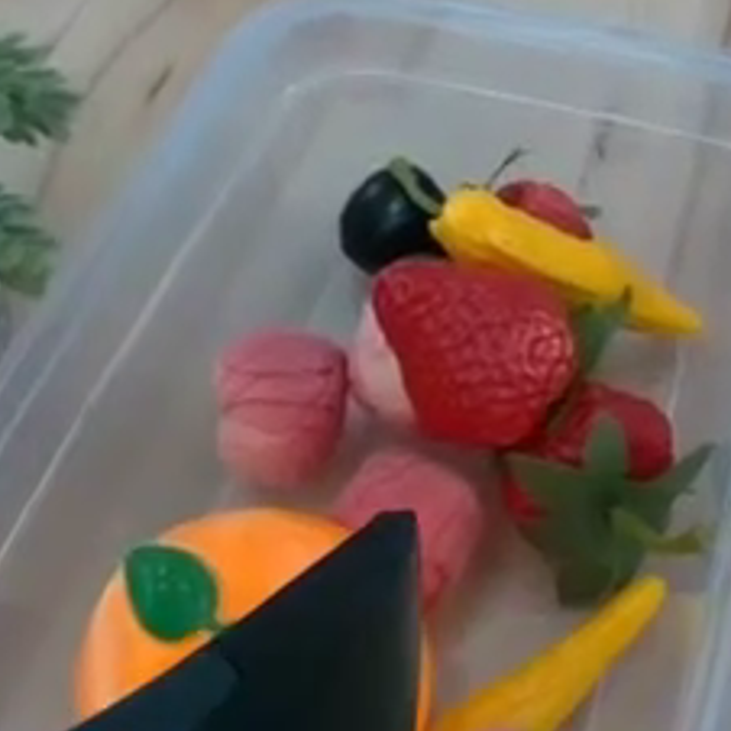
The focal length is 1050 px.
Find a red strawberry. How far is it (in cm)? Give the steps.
Pixel: (480, 338)
Opposite edges: (396, 354), (577, 354)
Apparent size = 577 − 396 = 181 px
Real size ≈ 3.1 cm
Depth = focal length × real size / apparent size = 1050 × 3.1 / 181 = 18.0 cm
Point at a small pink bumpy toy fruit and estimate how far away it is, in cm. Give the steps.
Pixel: (286, 363)
Opposite edges: (283, 331), (283, 486)
Apparent size = 486 − 331 = 155 px
Real size ≈ 2.9 cm
Depth = focal length × real size / apparent size = 1050 × 2.9 / 155 = 19.6 cm
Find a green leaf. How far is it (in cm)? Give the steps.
Pixel: (169, 583)
Opposite edges: (171, 548), (171, 642)
Apparent size = 642 − 548 = 94 px
Real size ≈ 1.3 cm
Depth = focal length × real size / apparent size = 1050 × 1.3 / 94 = 14.5 cm
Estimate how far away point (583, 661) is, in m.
0.180
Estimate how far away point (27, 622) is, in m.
0.197
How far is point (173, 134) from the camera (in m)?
0.255
